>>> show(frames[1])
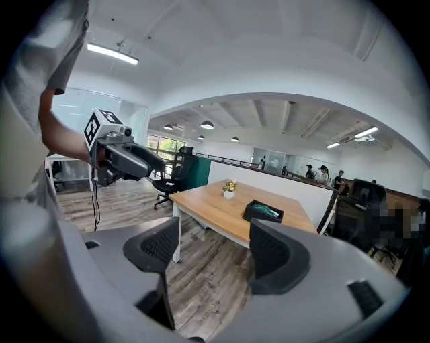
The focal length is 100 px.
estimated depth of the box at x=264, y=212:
50 cm.
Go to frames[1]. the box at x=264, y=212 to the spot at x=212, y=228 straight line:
30 cm.
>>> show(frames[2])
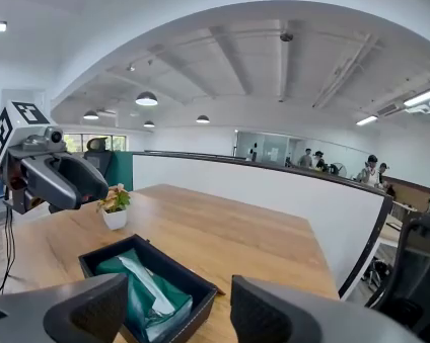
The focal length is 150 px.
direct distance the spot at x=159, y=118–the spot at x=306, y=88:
632 cm.
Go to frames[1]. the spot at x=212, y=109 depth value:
498 cm.
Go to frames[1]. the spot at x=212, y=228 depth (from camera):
51 cm.
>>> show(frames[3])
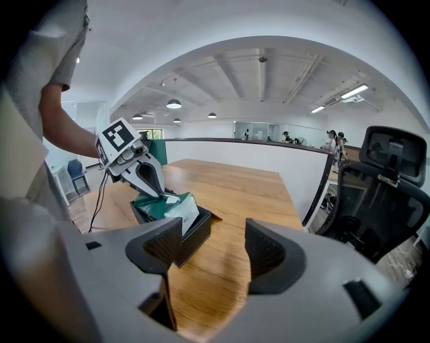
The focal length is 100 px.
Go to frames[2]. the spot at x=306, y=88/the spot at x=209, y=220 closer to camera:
The spot at x=209, y=220.
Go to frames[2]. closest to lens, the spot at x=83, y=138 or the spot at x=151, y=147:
The spot at x=83, y=138.
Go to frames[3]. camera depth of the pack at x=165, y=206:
20 cm.
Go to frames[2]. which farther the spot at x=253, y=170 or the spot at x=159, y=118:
The spot at x=159, y=118.
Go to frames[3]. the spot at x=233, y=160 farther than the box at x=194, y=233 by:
81 cm.
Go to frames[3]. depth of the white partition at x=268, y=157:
86 cm.
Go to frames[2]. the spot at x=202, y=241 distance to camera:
46 cm.
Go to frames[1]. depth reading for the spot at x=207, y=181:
181 cm.
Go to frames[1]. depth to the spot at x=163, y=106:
267 cm.
